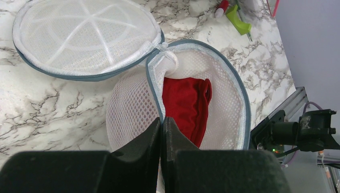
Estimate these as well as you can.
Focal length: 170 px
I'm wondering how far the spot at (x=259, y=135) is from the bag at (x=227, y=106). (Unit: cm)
Roughly 28.8 cm in a straight line.
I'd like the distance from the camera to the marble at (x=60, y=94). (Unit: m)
The depth is 0.217 m.
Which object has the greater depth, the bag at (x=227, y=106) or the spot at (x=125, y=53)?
The bag at (x=227, y=106) is the more distant one.
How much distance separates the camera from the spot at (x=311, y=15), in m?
0.567 m.
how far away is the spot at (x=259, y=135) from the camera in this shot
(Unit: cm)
The spot at (x=259, y=135) sits about 45.1 cm away.
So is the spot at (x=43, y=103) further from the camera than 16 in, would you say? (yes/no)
No.
